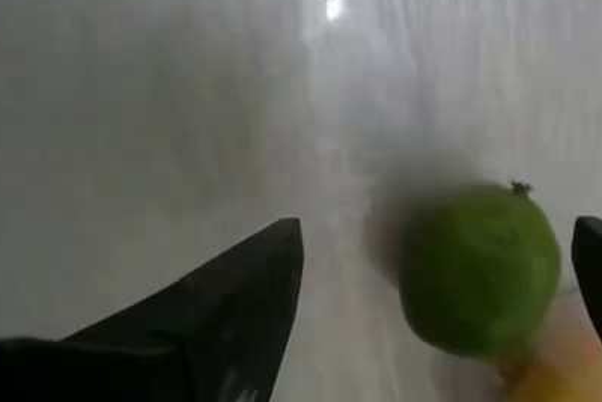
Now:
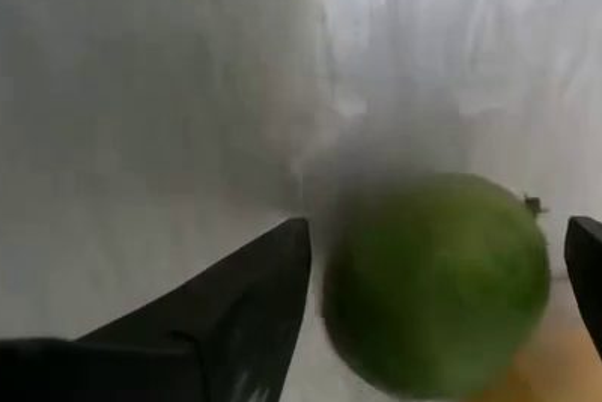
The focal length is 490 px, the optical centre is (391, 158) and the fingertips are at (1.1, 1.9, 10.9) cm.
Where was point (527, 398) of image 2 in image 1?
[553, 376]
